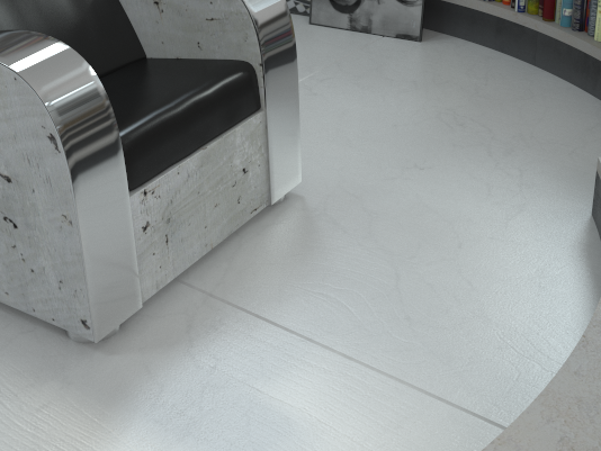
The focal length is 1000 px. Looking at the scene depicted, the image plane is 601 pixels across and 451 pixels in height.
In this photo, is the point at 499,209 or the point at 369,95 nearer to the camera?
the point at 499,209

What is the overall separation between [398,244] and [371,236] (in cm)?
8

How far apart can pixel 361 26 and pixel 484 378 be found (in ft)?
6.77

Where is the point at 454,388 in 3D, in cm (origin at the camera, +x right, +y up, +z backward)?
(32, -33, -209)

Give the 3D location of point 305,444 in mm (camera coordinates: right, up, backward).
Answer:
(11, -417, -1972)

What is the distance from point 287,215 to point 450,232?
0.44 metres

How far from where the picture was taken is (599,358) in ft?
6.18

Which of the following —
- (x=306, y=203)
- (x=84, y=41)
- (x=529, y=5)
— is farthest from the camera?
(x=529, y=5)

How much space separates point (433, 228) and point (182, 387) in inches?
32.8

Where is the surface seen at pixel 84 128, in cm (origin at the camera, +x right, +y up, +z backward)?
(-43, 19, -200)

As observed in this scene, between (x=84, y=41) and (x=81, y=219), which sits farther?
(x=84, y=41)

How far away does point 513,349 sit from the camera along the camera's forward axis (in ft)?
7.18

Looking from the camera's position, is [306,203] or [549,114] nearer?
[306,203]

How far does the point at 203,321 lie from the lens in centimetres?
232

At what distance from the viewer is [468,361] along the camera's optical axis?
2.16 metres

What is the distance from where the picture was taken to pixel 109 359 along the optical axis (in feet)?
7.26

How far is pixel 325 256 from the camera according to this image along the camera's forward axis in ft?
8.27

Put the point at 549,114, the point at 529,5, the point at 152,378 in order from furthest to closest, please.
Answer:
1. the point at 529,5
2. the point at 549,114
3. the point at 152,378

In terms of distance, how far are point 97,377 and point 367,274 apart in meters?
0.68

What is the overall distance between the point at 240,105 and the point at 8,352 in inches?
30.5

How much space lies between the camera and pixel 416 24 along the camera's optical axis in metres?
3.74

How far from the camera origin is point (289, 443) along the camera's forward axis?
198 cm

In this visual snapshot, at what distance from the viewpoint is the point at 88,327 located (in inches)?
86.4
